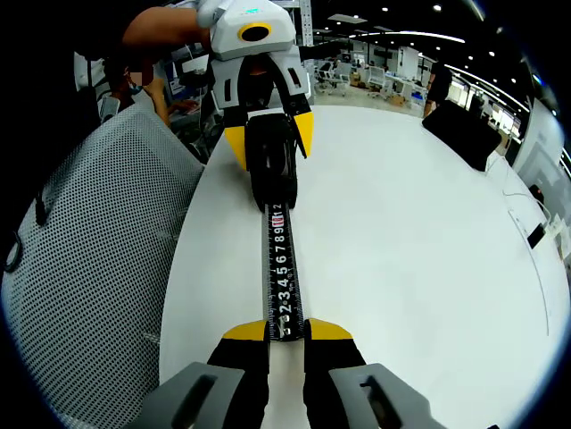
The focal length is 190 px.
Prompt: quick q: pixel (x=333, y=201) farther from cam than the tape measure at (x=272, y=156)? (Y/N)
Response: Y

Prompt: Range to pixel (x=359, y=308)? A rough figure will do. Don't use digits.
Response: five inches

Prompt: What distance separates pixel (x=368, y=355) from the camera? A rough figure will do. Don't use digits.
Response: four inches

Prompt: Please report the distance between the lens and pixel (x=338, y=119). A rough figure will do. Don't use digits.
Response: fourteen inches

